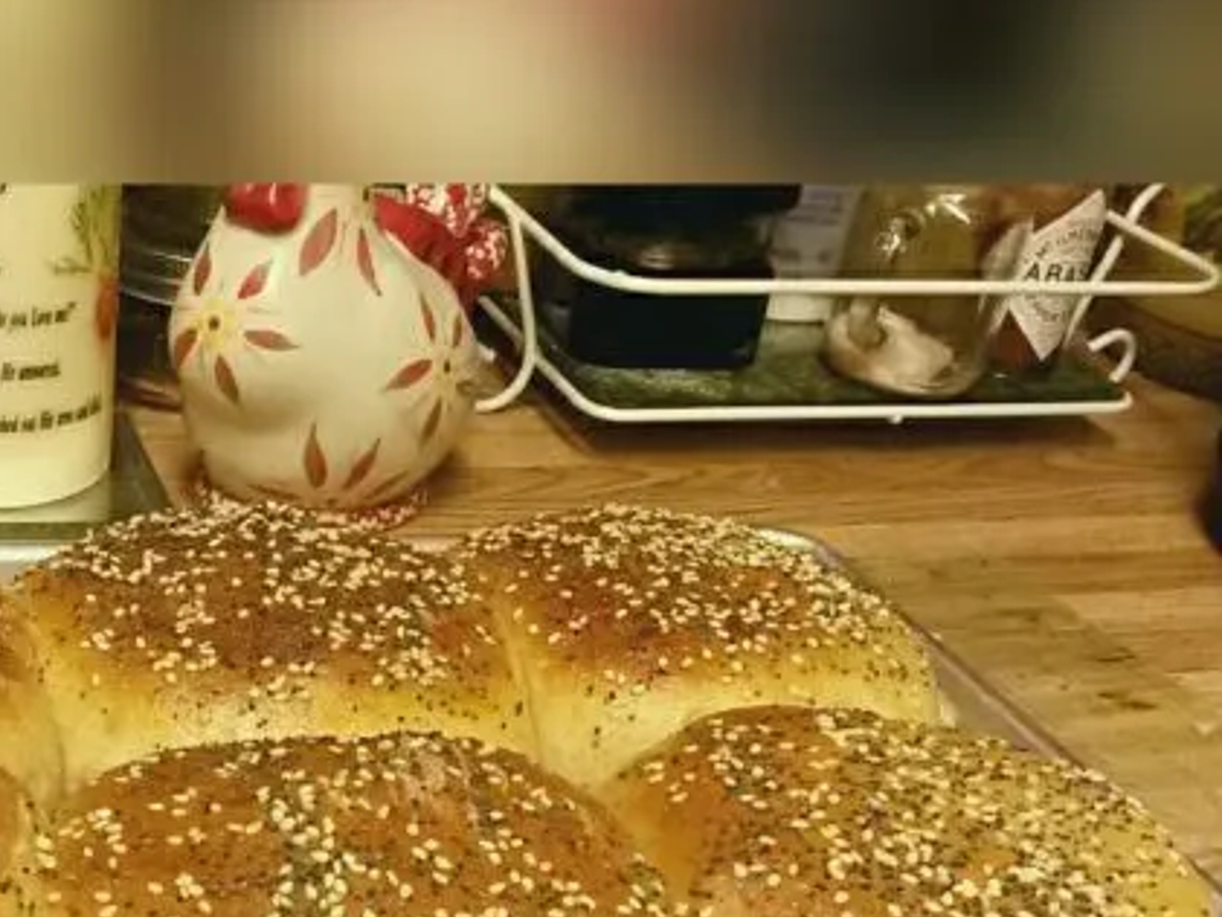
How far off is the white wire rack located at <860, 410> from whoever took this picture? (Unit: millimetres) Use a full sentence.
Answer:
The white wire rack located at <860, 410> sits 835 millimetres from the camera.
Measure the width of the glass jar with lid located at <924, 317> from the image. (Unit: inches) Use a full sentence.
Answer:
The glass jar with lid located at <924, 317> has a width of 1.9 inches.
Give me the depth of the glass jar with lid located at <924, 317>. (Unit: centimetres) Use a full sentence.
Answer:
From the viewpoint of this photo, the glass jar with lid located at <924, 317> is 84.2 centimetres away.
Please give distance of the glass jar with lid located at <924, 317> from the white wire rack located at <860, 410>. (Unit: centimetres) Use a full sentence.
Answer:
A string stretched from the glass jar with lid located at <924, 317> to the white wire rack located at <860, 410> would measure 3.5 centimetres.
